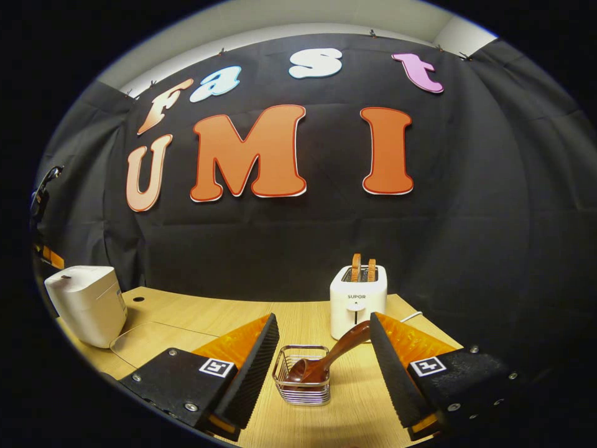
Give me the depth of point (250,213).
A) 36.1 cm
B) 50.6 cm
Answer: B) 50.6 cm
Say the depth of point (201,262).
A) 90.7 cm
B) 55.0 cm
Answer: B) 55.0 cm
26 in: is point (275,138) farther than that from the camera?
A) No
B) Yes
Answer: A) No
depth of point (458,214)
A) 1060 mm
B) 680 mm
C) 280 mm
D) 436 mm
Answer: D) 436 mm
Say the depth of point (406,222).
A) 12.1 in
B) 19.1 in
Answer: B) 19.1 in
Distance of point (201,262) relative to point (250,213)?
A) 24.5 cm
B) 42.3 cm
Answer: A) 24.5 cm
